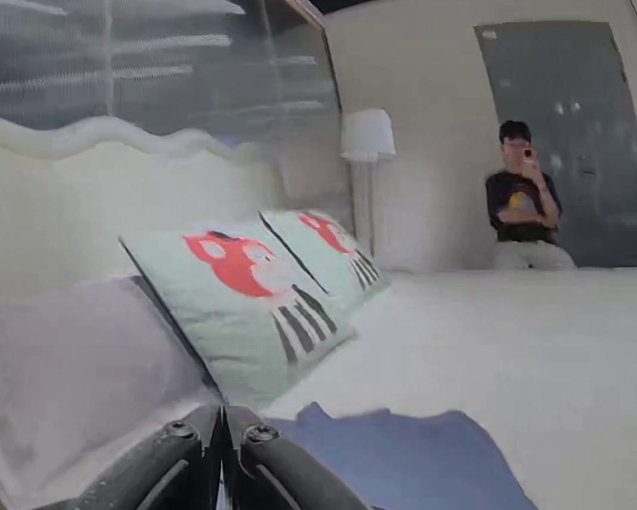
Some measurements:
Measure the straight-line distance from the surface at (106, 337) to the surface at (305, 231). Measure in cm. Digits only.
69.7

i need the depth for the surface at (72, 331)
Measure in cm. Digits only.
42.1

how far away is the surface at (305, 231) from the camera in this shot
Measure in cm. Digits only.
105.1

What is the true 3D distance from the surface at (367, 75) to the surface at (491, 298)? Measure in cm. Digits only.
255.8

